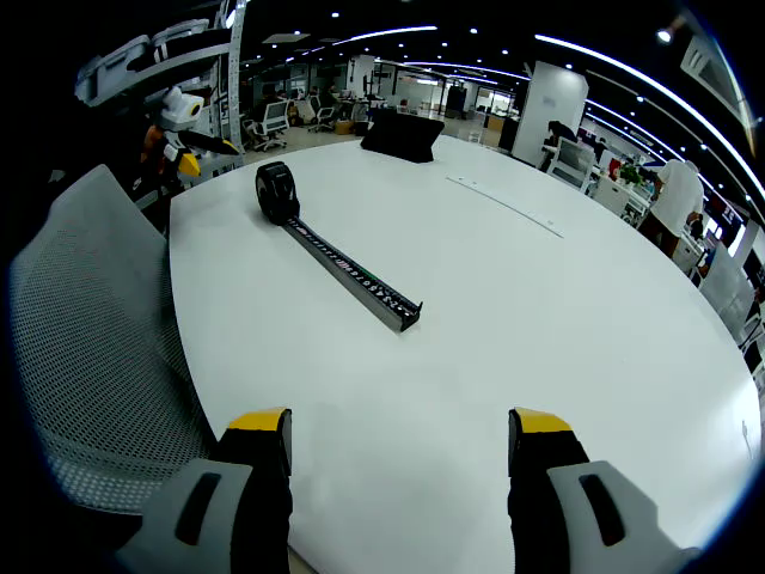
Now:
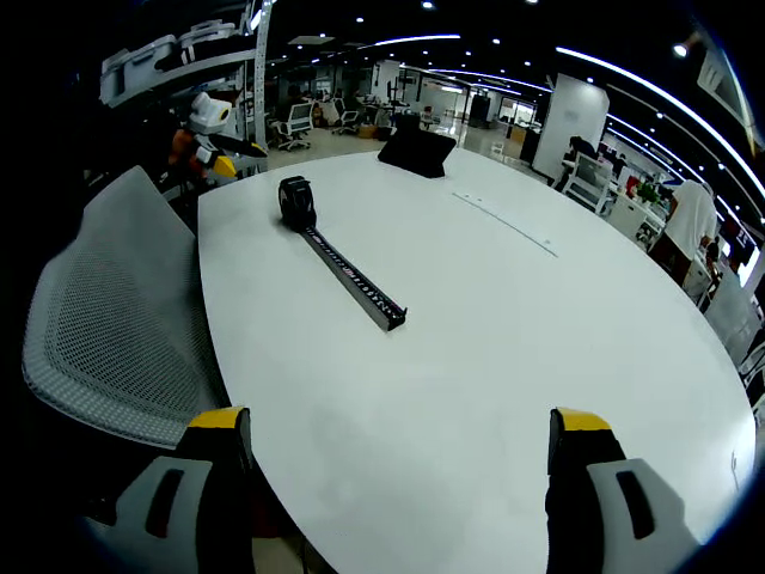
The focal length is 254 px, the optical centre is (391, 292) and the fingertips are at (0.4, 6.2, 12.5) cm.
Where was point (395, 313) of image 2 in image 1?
[407, 310]
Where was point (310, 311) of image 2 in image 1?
[300, 314]
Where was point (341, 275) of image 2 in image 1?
[334, 269]
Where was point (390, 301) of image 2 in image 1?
[399, 296]
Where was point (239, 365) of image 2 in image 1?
[219, 375]
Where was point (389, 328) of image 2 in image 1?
[401, 329]
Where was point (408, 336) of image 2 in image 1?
[423, 335]
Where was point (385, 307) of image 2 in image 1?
[394, 304]
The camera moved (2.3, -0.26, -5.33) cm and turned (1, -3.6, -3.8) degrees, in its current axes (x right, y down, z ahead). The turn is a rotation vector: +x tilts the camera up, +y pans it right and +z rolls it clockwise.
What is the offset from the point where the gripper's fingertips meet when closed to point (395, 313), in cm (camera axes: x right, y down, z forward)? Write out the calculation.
In image 1: (407, 310)
Lens distortion: small
Corrected for the turn = (407, 310) rotated by (-1, 3.6, 3.8) degrees = (422, 316)
Disparity in x = 422 - 395 = 27 px
Pixels from centre = 422 - 391 = 31 px
Depth = (focal length * move right - pixels from centre * move ahead) / disparity = (254 * 2.3 - 31 * (-5.33)) / 27 = (584.2 - (-165.23)) / 27 = 749.43 / 27 = 27.8 cm
Right of the camera = (x - centre x) * depth / focal length = (395 - 391) * 27.8 / 254 = 0.4 cm
Down from the camera = (y - centre y) * depth / focal length = (313 - 292) * 27.8 / 254 = 2.3 cm
From the fingertips = (right, down, depth) - fingertips = (0.4, 2.3, 27.8) - (0.4, 6.2, 12.5) = (0.0, -3.9, 15.3) cm
Would closing now pinch that exact spot? no
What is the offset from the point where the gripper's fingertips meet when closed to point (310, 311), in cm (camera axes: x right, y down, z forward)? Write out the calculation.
In image 1: (300, 314)
Lens distortion: small
Corrected for the turn = (300, 314) rotated by (-1, 3.6, 3.8) degrees = (316, 313)
Disparity in x = 316 - 310 = 6 px, too small to triangulate
Estimated depth ~ 29.3 cm
Right of the camera ~ -9.8 cm
Down from the camera ~ 2.2 cm
From the fingertips = (right, down, depth) - fingertips = (-9.8, 2.2, 29.3) - (0.4, 6.2, 12.5) = (-10.2, -4.0, 16.8) cm
Would closing now pinch that exact spot? no
